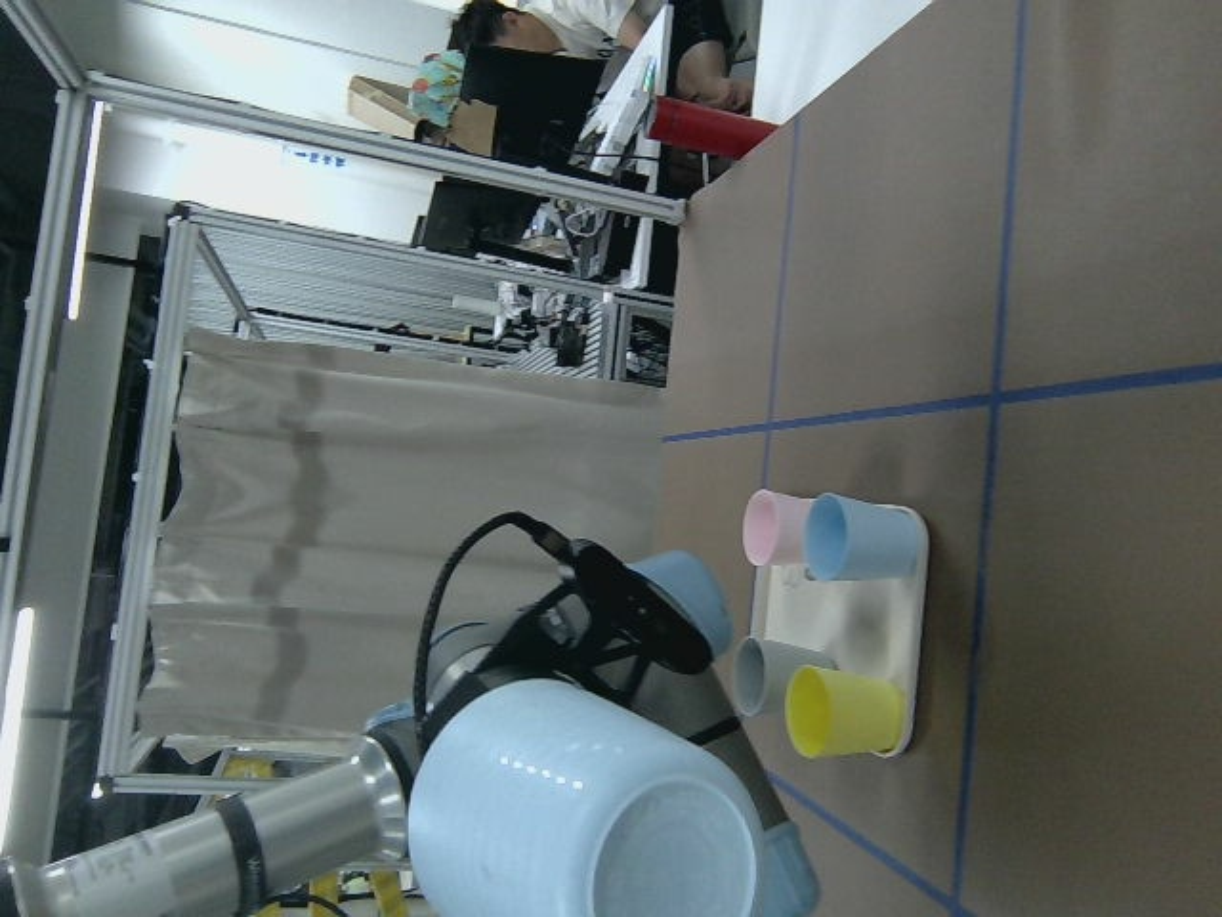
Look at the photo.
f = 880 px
For this image, determine the depth of the yellow cup near (837, 711). Answer in centimetres.
72.1cm
For this image, determine the depth of the pink cup near (774, 520). Answer in centimetres.
85.6cm
What's the real length of the yellow cup near (837, 711), longest dimension in centimetres?
9.8cm
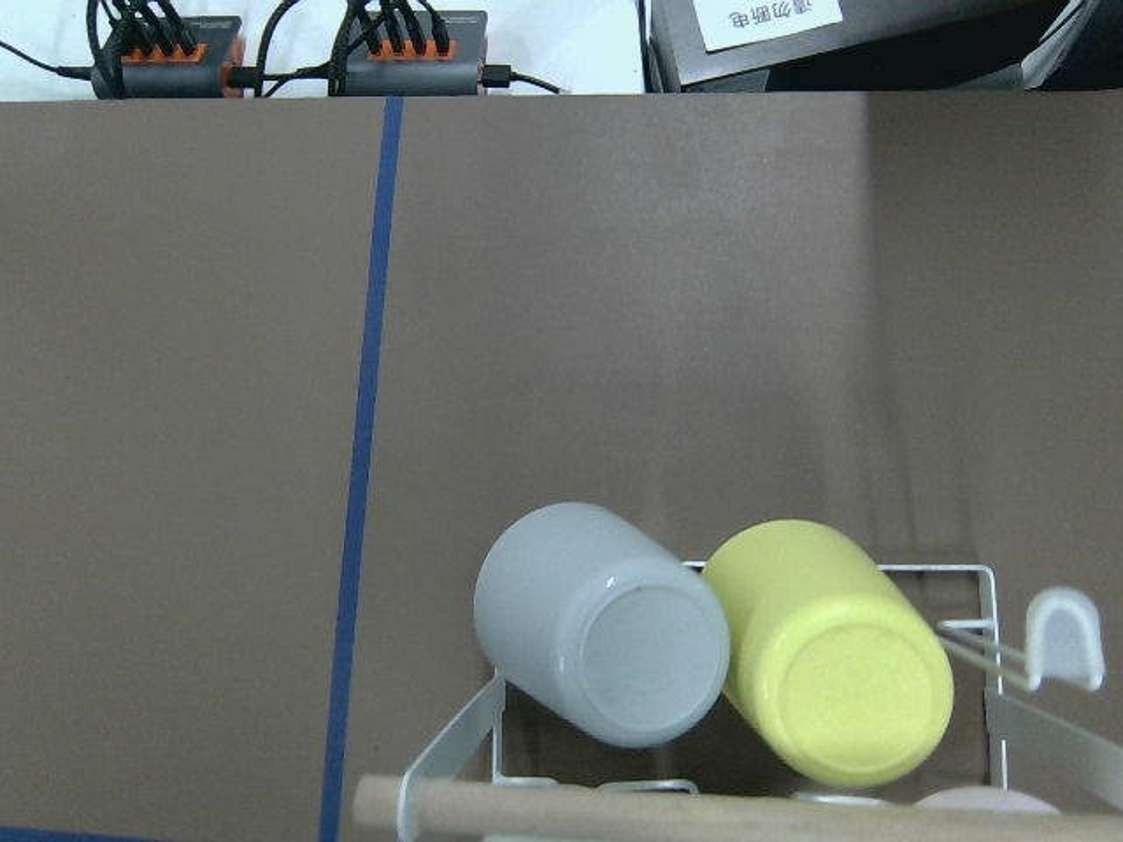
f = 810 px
For this image, determine the depth of the yellow cup near (839, 674). Answer in centimetres.
23.1cm
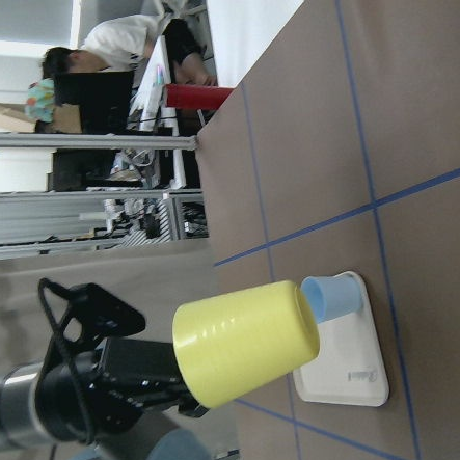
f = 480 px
For this image, determine the depth of the yellow cup near (239, 340). Answer in centimetres.
36.5cm
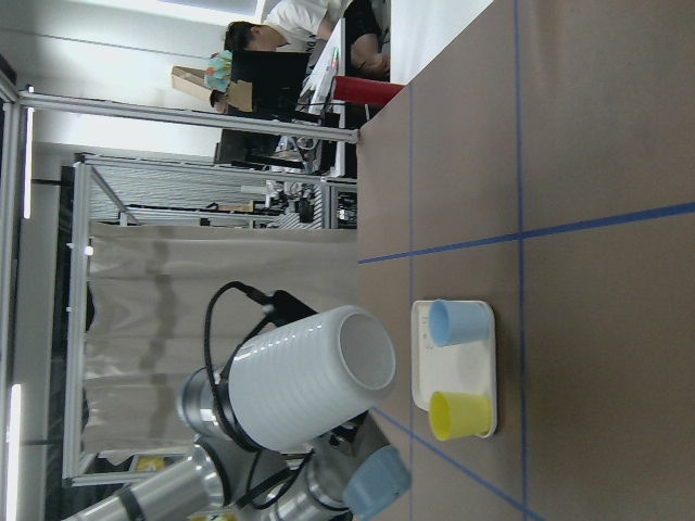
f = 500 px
For this image, determine the depth of the yellow cup near (459, 415). Answer in centimetres.
75.5cm
